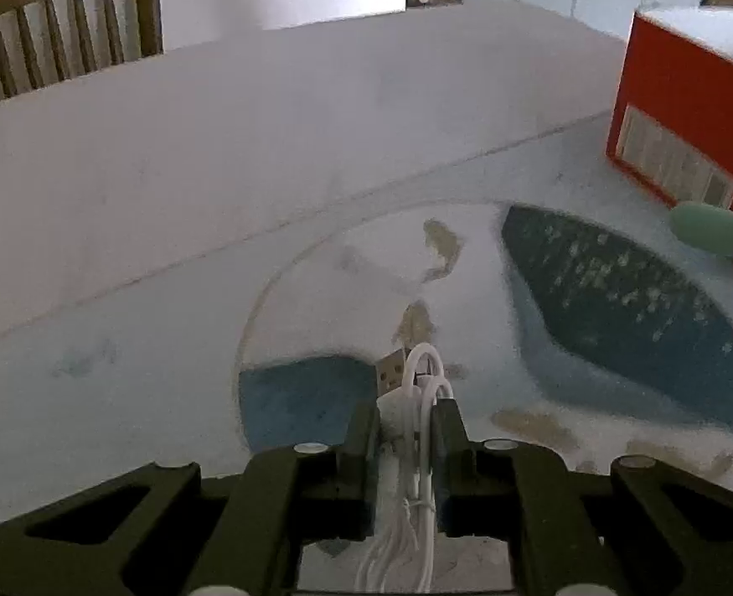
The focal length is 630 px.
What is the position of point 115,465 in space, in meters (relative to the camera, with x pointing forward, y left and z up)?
(0.230, 0.101, -0.067)

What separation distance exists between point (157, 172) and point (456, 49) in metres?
0.313

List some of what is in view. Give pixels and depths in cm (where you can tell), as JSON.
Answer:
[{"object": "coiled white cable", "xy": [410, 379]}, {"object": "table", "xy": [74, 229], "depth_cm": 34.0}]

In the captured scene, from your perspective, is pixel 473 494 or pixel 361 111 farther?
pixel 361 111

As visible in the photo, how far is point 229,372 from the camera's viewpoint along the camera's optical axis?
267 mm

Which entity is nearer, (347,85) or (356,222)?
(356,222)

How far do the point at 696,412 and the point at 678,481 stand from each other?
0.193 m

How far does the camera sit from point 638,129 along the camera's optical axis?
37.2 cm

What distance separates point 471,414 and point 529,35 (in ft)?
1.596

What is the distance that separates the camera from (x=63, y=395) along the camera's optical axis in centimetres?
25.4

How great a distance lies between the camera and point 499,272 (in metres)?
0.319

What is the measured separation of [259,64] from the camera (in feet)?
1.687

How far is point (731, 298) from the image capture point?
30.6 centimetres

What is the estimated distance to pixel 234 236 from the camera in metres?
0.337

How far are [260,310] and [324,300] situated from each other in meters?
0.031

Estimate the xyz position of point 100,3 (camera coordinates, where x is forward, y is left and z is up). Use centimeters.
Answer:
(96.8, 49.0, 52.1)

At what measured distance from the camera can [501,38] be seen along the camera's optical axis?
1.894 feet

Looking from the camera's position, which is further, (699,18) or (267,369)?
(699,18)
